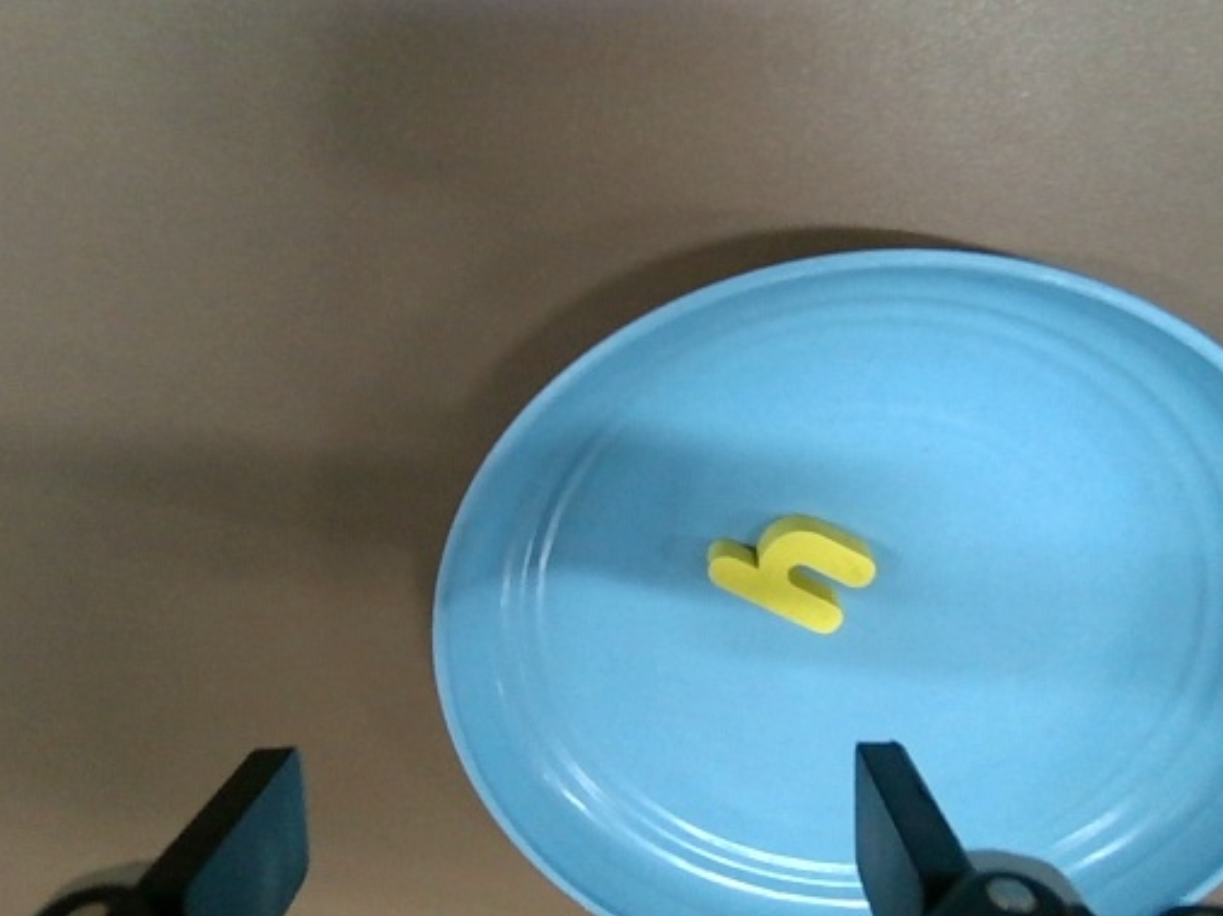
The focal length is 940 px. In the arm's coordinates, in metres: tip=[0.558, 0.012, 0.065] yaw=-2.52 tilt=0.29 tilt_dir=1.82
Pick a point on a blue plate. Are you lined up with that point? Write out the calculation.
Blue plate: at (1103, 629)
Where the gripper would land: (623, 571)
Gap right in the image ≈ 0.113 m
Gap up in the image ≈ -0.011 m
Image right, in the arm's axes = (cos(yaw), sin(yaw)) = (cos(-2.52), sin(-2.52)) = (-0.813, -0.582)
Image up, in the arm's axes = (-sin(yaw), cos(yaw)) = (0.582, -0.813)
Move = gap right × image right + gap up × image up = 0.113 × (-0.813, -0.582) + (-0.011) × (0.582, -0.813) = (-0.098, -0.057) m
Target = tip + move = (0.558, 0.012) + (-0.098, -0.057) = (0.460, -0.045) m
Distance to move = √((-0.098)² + (-0.057)²) = 0.113 m
Lined up (within 0.02 m)? 0.113 ≥ 0.02, so no
